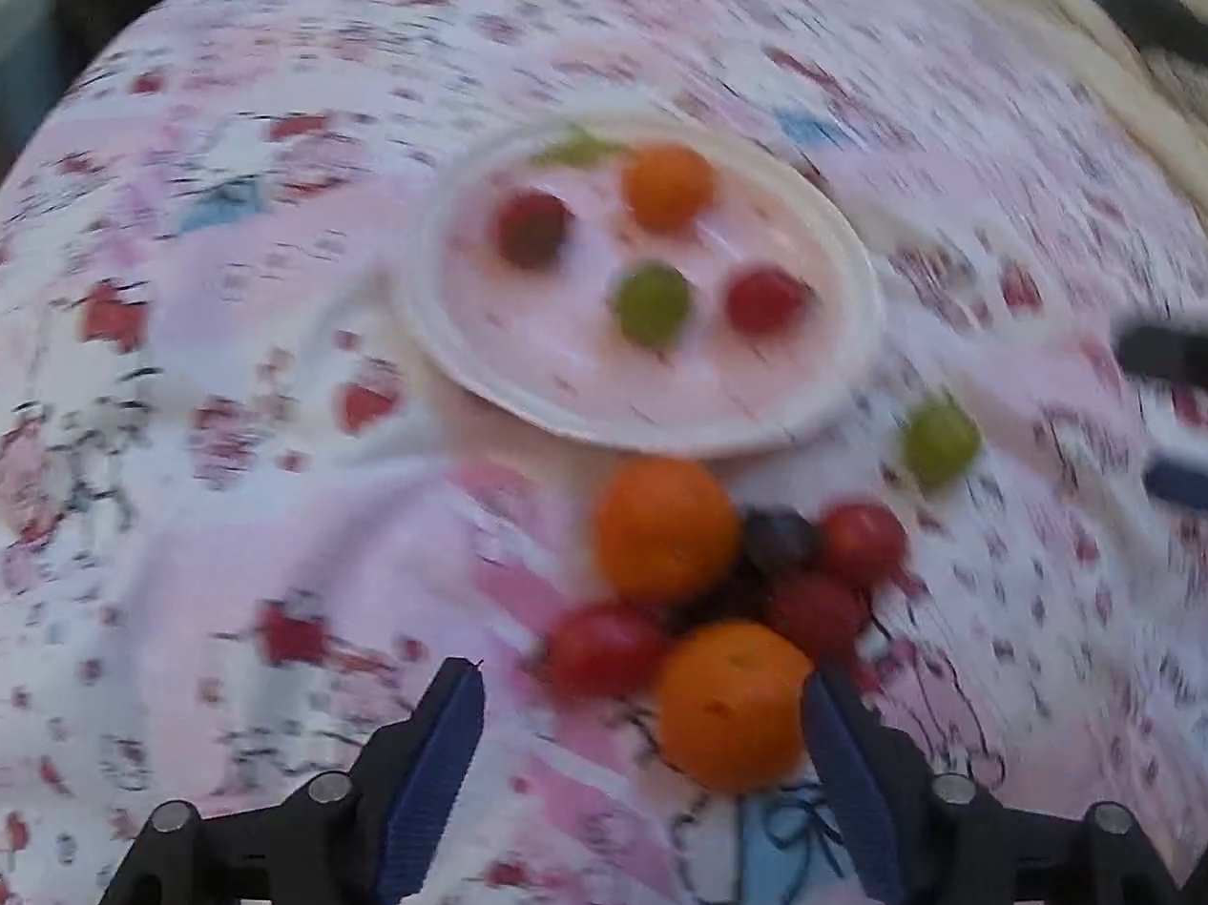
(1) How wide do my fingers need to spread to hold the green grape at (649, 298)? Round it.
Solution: 3 cm, roughly.
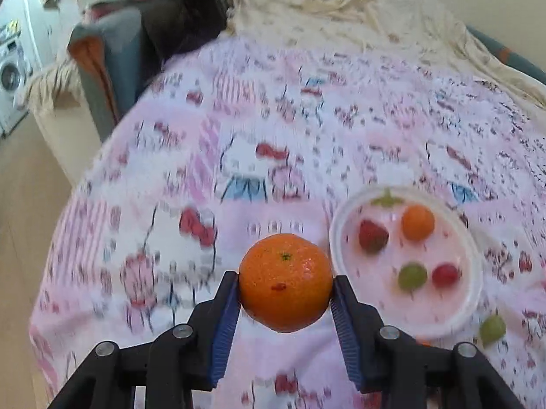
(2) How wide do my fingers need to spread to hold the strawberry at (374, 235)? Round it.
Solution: 3 cm, roughly.
